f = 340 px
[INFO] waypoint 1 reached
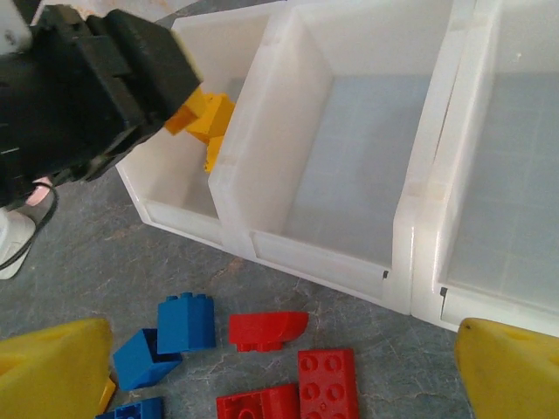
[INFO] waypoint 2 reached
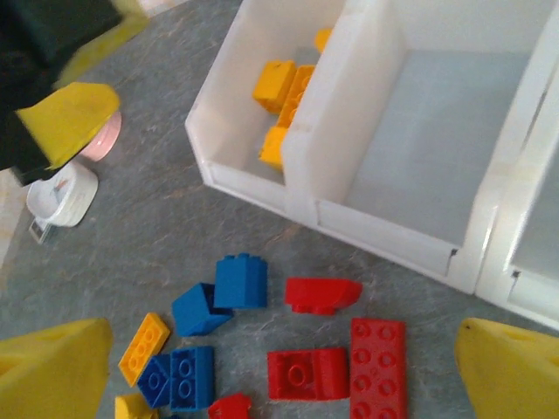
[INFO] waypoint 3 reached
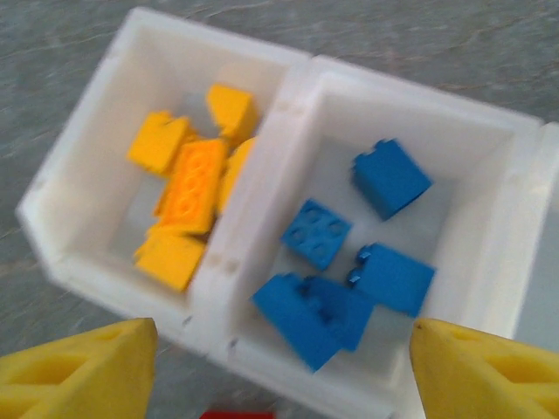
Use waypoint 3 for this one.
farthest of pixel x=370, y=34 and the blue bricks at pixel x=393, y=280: pixel x=370, y=34
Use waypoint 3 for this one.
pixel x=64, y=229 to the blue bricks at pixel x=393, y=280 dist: 8 inches
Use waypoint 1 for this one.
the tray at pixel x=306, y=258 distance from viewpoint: 8 inches
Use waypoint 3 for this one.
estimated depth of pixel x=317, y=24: 11 inches
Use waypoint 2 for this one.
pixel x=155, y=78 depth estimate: 20 inches
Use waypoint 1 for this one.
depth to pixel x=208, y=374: 11 inches
